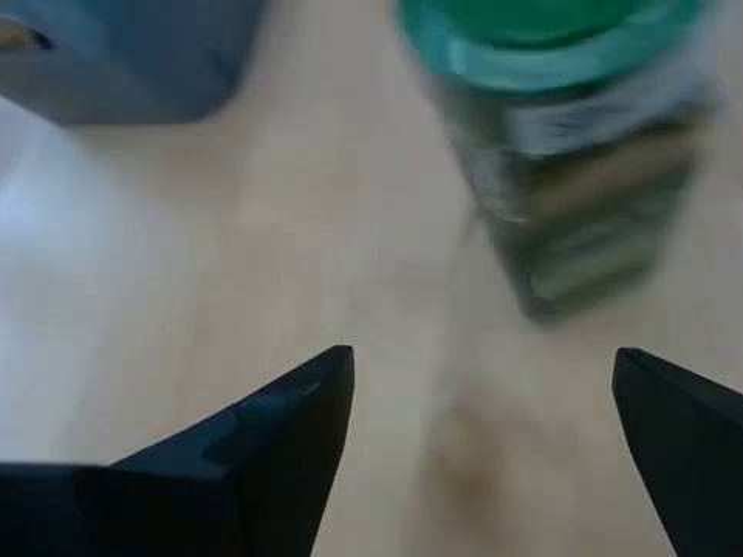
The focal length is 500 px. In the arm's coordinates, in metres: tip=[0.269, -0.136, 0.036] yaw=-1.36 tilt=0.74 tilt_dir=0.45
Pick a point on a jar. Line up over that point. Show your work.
Jar: at (575, 141)
Spot straight below the gripper: (491, 400)
Gap right in the image ≈ 0.023 m
Gap up in the image ≈ 0.028 m
Image right, in the arm's axes = (cos(yaw), sin(yaw)) = (cos(-1.36), sin(-1.36)) = (0.209, -0.978)
Image up, in the arm's axes = (-sin(yaw), cos(yaw)) = (0.978, 0.209)
Move = gap right · image right + gap up · image up = 0.023 · (0.209, -0.978) + 0.028 · (0.978, 0.209) = (0.032, -0.017) m
Target = tip + move = (0.269, -0.136) + (0.032, -0.017) = (0.301, -0.153) m
Length of the move = √(0.032² + (-0.017)²) = 0.036 m
Lined up before moving (within 0.02 m)? 0.036 ≥ 0.02, so no
